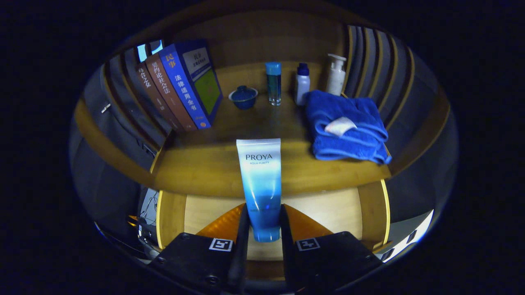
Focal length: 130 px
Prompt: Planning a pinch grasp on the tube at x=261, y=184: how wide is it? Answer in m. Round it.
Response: Probably around 0.03 m.

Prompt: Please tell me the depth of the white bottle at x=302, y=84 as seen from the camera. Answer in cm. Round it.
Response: Roughly 27 cm from the viewpoint.

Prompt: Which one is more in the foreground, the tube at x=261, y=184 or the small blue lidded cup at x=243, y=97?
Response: The closer one is the tube.

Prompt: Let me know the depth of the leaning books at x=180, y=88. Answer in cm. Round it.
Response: It's about 20 cm away.

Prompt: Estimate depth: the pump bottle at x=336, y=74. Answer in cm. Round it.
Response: It's 25 cm away.

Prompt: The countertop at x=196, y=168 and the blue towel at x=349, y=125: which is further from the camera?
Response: The countertop is more distant.

